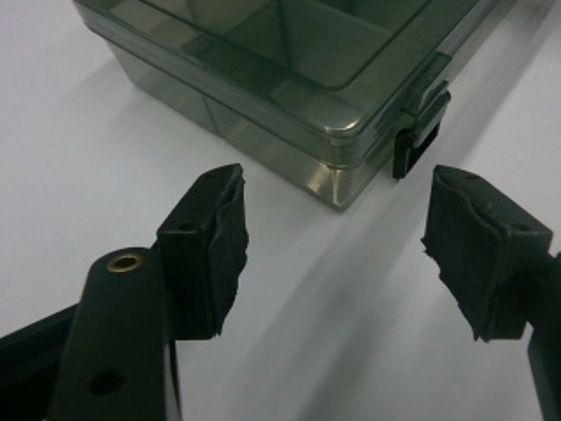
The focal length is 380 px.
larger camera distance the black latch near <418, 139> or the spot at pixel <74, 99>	the spot at pixel <74, 99>
